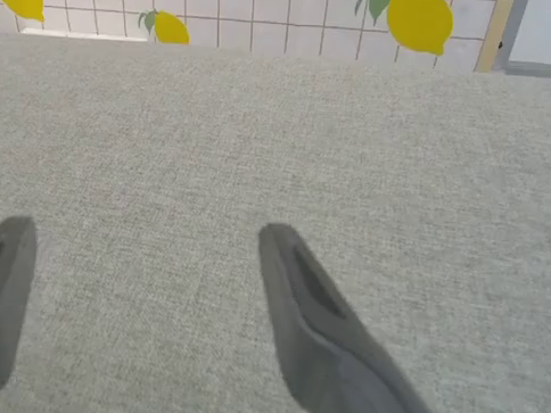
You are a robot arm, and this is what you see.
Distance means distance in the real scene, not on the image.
Operator: Distance of the spot at pixel 277,73 relative to the spot at pixel 465,156? Reply in plain English.
Robot: Estimated: 0.099 m.
Operator: Along the viewing direction, how far away is the spot at pixel 465,156? Reply in plain English.
Robot: 0.233 m, roughly.
Operator: distance from the spot at pixel 274,167 to the spot at pixel 68,172? Reply in plain English.
Robot: It's about 0.077 m.
Operator: Say the depth of the spot at pixel 170,206. Reply in plain English.
Robot: 0.190 m, roughly.
Operator: For this image, determine the depth of the spot at pixel 68,172. Reply in plain English.
Robot: Close to 0.199 m.
